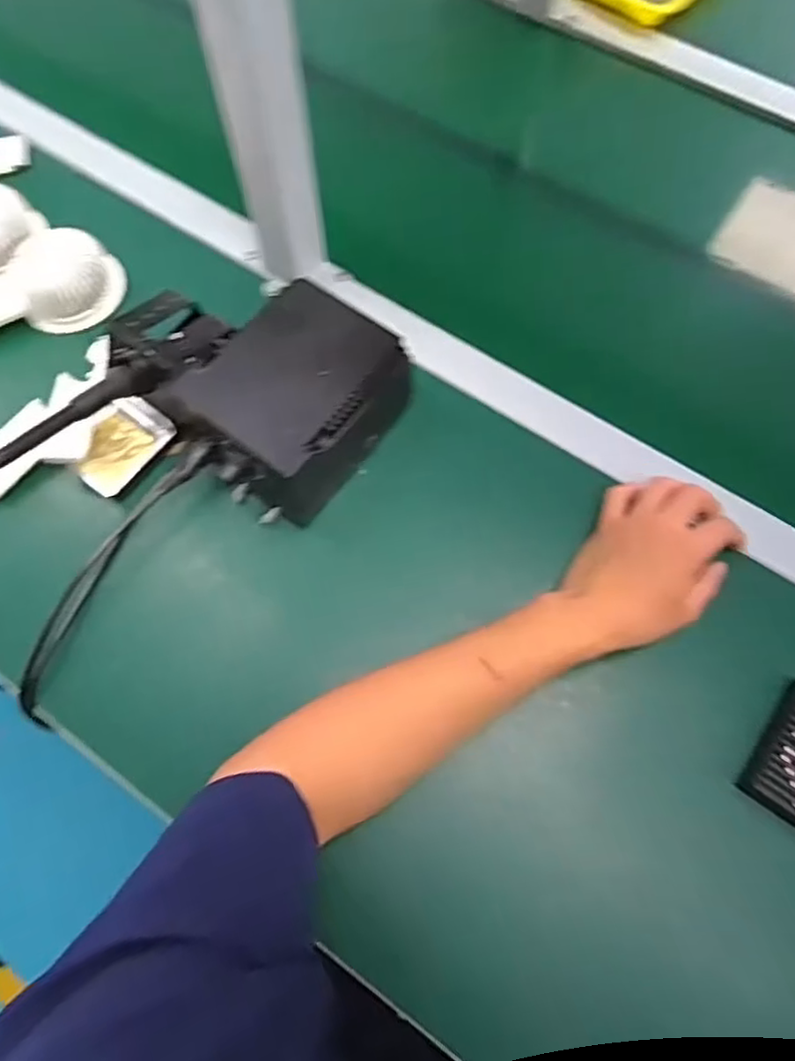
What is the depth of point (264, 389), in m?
0.463
